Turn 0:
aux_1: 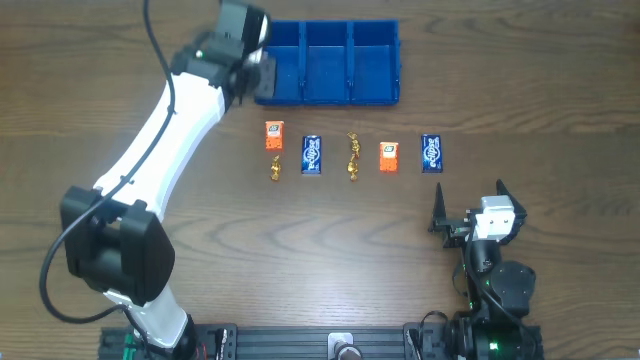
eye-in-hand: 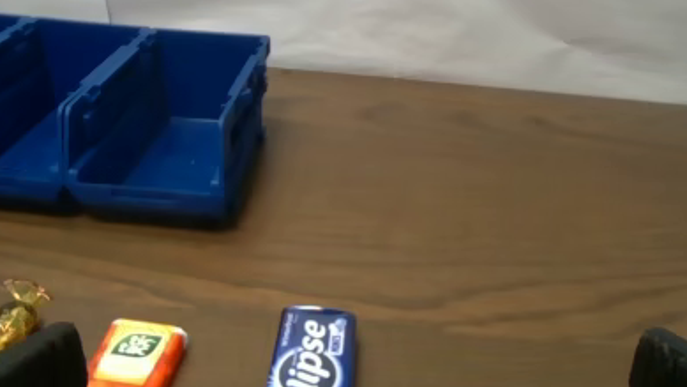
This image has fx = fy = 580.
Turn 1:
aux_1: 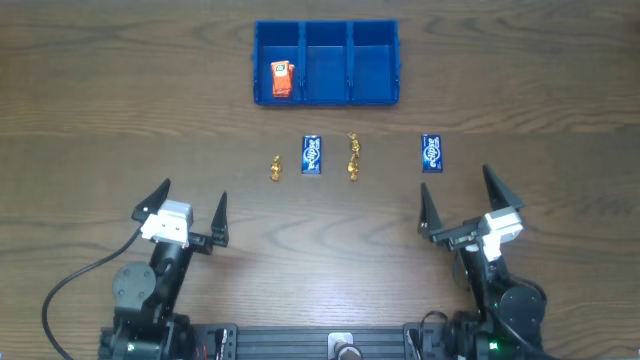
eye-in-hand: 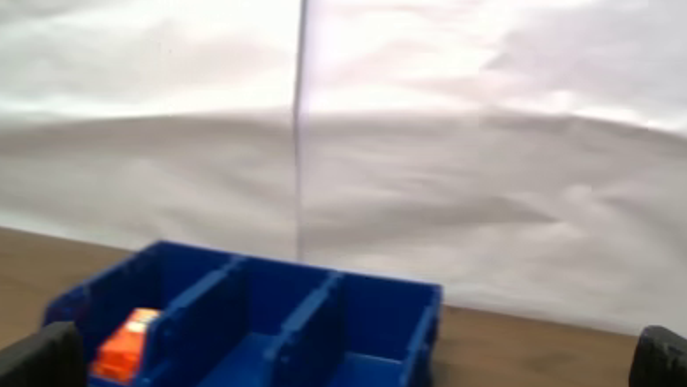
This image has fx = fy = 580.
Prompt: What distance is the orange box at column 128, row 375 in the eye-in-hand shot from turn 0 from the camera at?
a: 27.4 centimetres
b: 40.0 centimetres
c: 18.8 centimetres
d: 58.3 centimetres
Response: a

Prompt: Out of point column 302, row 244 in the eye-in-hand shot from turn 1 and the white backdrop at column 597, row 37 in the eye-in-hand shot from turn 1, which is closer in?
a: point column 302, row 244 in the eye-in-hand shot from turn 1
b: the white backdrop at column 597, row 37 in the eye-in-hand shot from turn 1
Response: b

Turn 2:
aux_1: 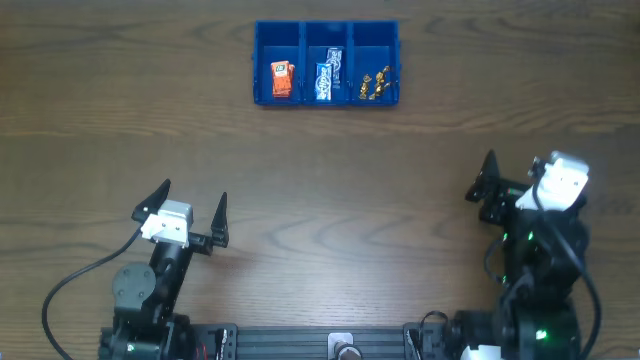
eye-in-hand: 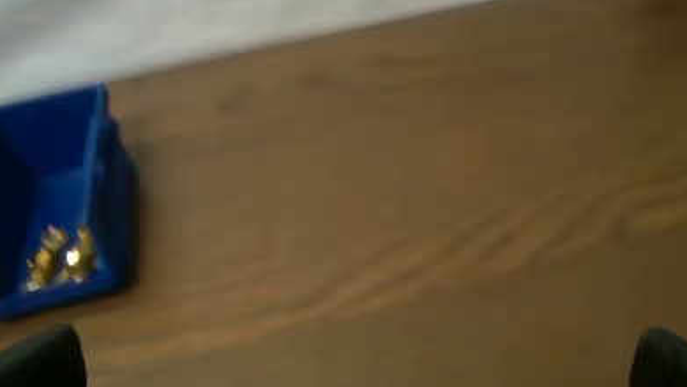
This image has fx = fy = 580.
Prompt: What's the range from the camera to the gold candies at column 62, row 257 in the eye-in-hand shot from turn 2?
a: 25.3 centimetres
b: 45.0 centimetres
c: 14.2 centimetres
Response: b

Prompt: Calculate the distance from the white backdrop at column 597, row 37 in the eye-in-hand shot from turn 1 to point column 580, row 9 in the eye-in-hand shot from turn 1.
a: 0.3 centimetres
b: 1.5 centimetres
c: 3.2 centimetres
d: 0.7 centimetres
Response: c

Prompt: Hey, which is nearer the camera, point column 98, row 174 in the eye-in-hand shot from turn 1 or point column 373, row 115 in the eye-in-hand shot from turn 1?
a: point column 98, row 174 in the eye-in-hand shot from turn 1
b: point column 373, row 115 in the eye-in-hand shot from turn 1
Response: b

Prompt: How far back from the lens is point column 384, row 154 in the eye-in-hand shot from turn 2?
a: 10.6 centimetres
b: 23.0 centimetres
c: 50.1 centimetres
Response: c

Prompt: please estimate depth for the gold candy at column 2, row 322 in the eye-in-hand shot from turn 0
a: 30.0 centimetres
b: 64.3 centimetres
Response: a

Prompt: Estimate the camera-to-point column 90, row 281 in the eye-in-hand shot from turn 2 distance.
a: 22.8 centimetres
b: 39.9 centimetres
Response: b

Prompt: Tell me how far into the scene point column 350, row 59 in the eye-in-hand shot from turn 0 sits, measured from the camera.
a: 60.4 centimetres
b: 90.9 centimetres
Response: a

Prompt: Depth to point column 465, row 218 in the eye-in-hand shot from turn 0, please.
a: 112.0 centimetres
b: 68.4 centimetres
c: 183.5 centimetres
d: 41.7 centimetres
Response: d

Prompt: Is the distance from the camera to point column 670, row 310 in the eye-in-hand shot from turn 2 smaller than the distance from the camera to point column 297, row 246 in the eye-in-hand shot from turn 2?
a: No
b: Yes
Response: b

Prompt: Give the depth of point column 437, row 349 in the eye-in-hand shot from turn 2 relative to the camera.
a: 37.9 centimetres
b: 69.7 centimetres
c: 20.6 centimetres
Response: a

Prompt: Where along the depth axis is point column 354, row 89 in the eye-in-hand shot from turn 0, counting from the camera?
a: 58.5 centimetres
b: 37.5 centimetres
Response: a

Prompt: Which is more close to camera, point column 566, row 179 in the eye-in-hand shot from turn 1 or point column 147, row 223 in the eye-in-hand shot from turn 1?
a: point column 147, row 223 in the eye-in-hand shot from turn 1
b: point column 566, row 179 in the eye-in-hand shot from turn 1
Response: b

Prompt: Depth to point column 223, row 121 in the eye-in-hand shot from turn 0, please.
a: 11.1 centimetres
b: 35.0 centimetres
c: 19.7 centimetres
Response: b

